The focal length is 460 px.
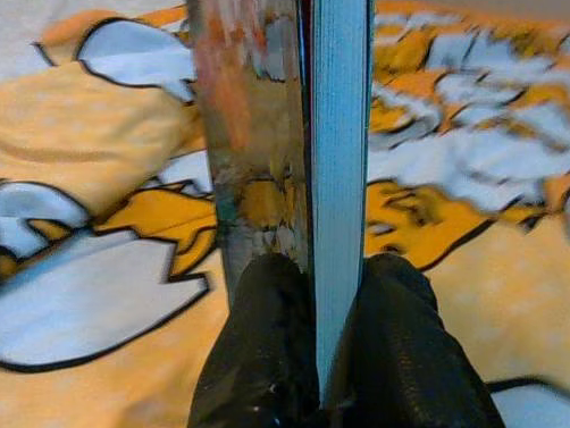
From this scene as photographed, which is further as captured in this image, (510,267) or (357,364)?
(510,267)

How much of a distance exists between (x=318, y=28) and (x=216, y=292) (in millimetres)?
227

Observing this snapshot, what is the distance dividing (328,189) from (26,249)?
0.269 metres

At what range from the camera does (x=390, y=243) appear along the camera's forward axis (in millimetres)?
319

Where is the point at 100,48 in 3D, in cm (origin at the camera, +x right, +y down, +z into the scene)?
(-19.0, -17.0, 48.1)

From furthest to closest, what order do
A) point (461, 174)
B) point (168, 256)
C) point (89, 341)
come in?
point (461, 174) → point (168, 256) → point (89, 341)

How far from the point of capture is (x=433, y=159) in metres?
0.421

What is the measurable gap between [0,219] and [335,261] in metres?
0.279

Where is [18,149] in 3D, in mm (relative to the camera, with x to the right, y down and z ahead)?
(-204, -49, 356)

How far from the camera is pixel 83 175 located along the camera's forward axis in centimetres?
33.9

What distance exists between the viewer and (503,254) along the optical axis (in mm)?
305

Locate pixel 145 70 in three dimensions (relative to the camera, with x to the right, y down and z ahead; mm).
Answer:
(-131, -134, 439)

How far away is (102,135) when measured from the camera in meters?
0.376

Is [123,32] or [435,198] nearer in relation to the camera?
[435,198]

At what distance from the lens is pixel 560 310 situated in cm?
26.1

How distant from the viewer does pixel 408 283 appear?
7.6 cm

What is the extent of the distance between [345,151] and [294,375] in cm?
3.3

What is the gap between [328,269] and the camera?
71mm

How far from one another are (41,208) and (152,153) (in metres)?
0.104

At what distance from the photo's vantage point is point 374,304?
7.0 centimetres

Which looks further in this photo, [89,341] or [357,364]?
[89,341]

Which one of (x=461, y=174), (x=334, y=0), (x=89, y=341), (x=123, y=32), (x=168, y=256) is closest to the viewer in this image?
(x=334, y=0)

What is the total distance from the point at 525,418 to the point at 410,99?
1.406ft
